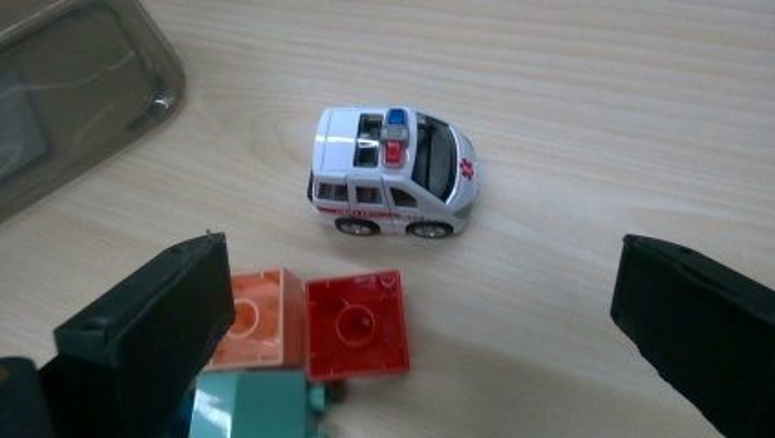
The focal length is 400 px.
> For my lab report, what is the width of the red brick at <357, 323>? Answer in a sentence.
The real-world width of the red brick at <357, 323> is close to 3.1 cm.
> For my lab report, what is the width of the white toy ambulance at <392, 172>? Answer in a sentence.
The real-world width of the white toy ambulance at <392, 172> is close to 6.1 cm.
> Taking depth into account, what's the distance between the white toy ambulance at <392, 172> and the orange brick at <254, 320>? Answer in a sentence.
The straight-line distance between the white toy ambulance at <392, 172> and the orange brick at <254, 320> is 6.6 cm.
